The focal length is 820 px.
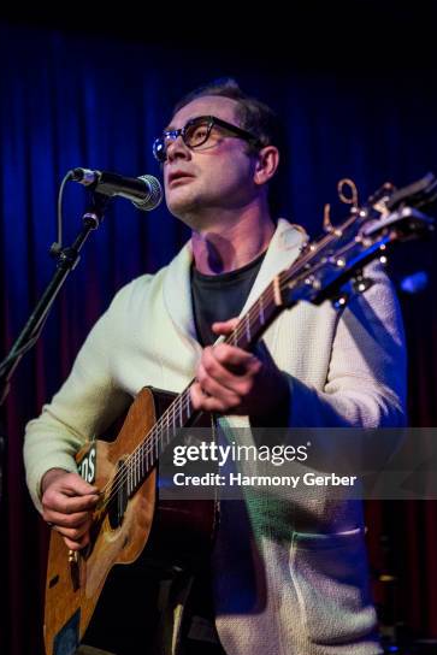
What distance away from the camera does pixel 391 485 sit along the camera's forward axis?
3.99m

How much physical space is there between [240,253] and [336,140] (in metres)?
2.67

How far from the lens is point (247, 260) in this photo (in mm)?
2434

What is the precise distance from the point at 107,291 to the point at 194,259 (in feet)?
6.14

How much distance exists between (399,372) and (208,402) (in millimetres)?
645

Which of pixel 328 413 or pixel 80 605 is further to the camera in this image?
pixel 80 605

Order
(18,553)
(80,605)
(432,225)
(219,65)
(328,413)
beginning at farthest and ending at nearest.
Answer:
(219,65)
(18,553)
(80,605)
(328,413)
(432,225)

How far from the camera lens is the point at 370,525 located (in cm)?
461

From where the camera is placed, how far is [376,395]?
1831 millimetres

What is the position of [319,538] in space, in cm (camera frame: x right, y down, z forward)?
(24, 49, 191)

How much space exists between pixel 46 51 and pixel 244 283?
269 cm

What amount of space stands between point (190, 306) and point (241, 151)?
53 cm

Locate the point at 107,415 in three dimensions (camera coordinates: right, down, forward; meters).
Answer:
(-0.36, 0.29, 2.66)

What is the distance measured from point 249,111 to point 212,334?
76 centimetres

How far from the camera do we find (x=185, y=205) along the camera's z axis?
96.0 inches

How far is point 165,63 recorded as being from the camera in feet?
15.1

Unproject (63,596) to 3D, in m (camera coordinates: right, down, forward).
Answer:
(-0.46, 0.80, 2.41)

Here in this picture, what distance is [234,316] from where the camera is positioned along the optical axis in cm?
234

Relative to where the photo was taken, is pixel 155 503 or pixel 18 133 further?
pixel 18 133

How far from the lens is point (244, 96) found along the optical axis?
8.78 feet

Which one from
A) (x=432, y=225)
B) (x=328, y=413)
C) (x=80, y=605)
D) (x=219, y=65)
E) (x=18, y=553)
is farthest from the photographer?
(x=219, y=65)

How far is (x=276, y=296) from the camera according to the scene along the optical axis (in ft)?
5.12
